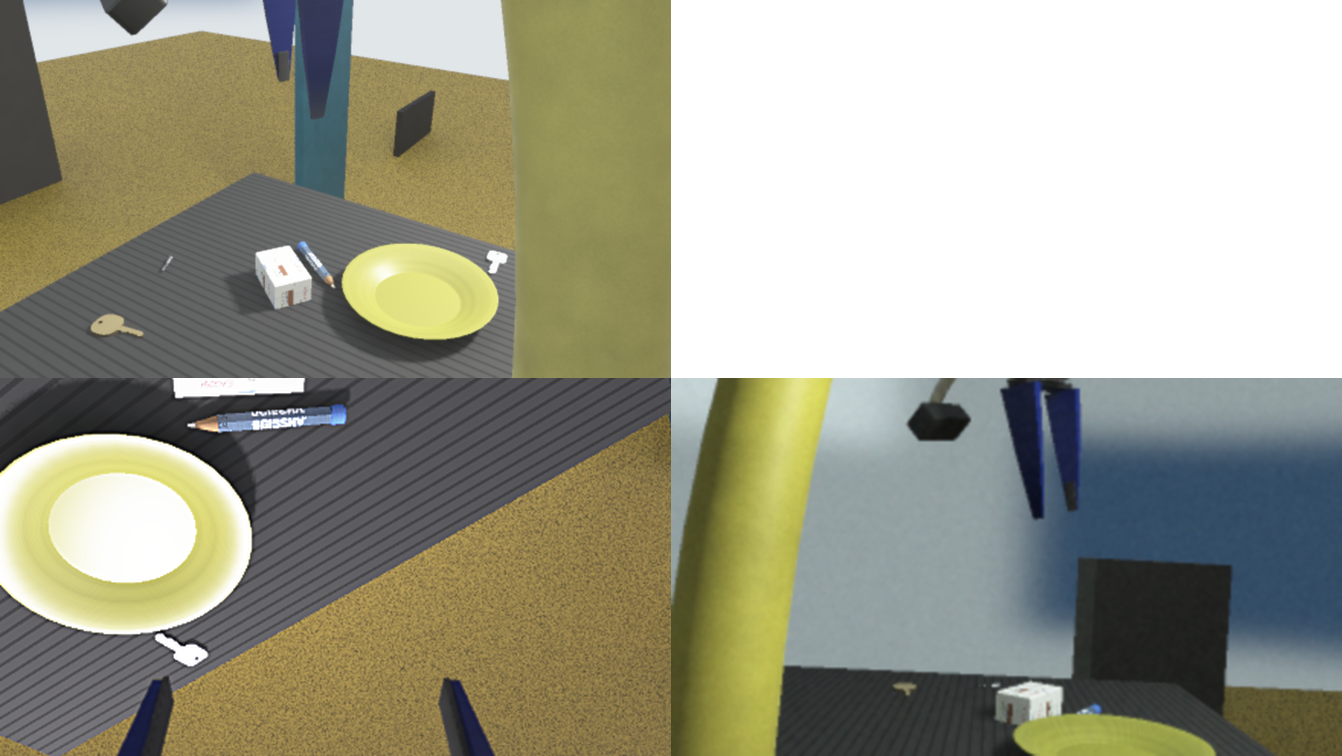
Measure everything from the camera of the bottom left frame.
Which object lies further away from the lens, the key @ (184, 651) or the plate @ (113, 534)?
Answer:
the key
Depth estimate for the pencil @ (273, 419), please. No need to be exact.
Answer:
298 mm
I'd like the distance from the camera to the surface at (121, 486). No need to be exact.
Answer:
311 mm
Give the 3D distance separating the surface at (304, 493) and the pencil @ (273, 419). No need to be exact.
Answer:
62 mm
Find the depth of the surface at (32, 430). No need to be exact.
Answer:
281 mm
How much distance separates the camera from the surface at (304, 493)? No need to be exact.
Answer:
348 mm
